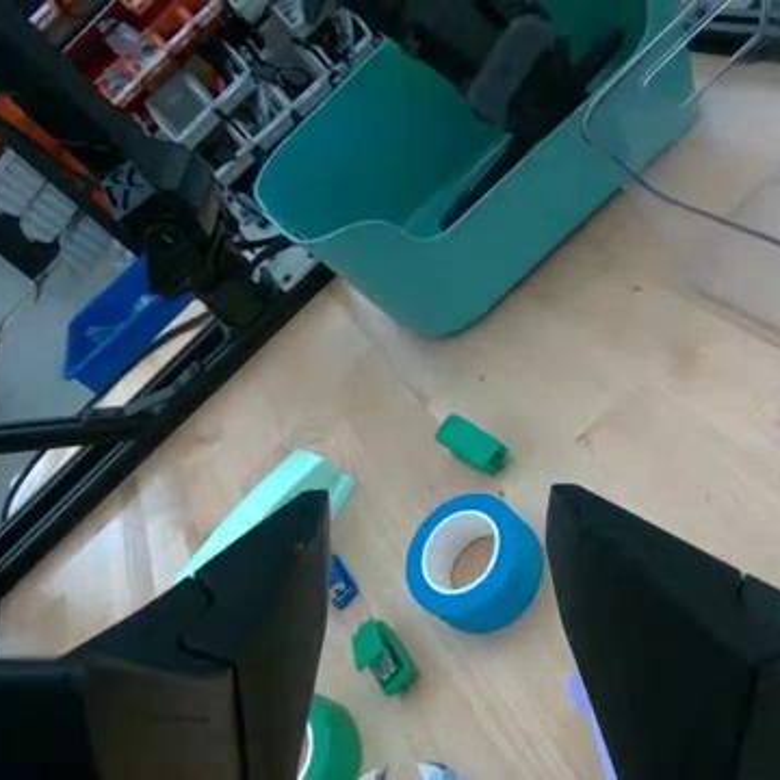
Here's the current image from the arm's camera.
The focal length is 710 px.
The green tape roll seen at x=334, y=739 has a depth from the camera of 32cm.
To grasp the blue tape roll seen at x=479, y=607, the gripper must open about 6cm.
